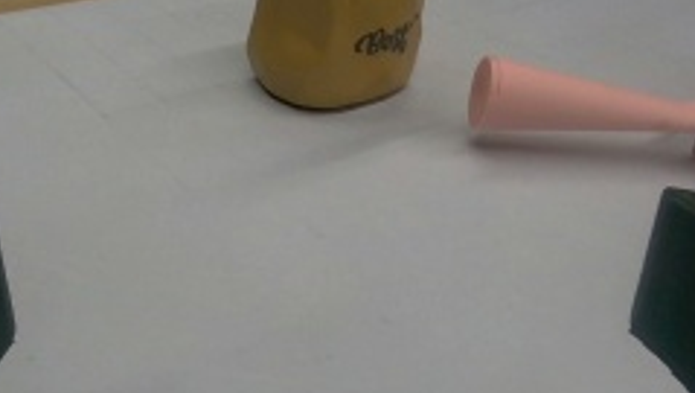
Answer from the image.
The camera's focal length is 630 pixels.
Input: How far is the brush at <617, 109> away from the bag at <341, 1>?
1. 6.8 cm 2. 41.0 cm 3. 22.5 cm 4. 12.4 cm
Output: 4
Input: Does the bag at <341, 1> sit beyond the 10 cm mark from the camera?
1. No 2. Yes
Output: 2
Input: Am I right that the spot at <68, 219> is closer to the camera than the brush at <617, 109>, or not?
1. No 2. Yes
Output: 2
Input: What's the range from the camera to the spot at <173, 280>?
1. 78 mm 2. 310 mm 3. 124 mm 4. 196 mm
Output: 4
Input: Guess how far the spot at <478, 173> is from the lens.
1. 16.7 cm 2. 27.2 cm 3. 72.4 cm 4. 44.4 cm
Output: 2
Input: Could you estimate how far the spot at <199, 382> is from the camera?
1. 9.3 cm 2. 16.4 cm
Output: 2
